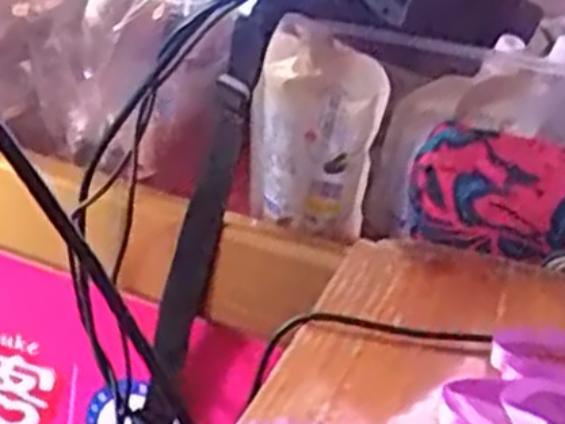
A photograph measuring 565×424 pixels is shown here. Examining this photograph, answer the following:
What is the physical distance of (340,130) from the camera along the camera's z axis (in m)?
0.577

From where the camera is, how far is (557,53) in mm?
541

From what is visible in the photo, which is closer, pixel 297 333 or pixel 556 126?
pixel 297 333

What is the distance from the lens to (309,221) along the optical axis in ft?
1.987

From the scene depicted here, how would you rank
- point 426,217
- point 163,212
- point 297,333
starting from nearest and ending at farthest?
1. point 297,333
2. point 426,217
3. point 163,212

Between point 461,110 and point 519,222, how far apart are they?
7.8cm

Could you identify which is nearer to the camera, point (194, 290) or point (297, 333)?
point (297, 333)

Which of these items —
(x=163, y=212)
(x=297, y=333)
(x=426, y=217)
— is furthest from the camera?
(x=163, y=212)

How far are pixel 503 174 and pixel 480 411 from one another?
0.595 ft

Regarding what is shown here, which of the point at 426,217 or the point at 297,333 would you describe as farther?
the point at 426,217

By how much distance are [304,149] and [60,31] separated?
19.5cm

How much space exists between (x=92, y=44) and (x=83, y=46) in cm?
1.3

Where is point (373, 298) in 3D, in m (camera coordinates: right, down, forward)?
(0.045, 0.043, 0.487)

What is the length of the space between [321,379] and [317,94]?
0.709 ft

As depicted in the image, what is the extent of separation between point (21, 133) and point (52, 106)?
3.8cm

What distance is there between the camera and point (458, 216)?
508 millimetres

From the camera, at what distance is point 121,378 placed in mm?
590

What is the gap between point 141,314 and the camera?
0.603 metres

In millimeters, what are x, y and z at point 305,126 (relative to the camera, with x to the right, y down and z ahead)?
(14, -52, 586)

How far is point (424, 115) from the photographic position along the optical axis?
1.847 ft

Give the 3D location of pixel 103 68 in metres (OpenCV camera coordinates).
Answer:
(-0.115, -0.093, 0.615)

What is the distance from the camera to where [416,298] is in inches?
19.35

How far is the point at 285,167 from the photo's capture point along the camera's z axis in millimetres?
602
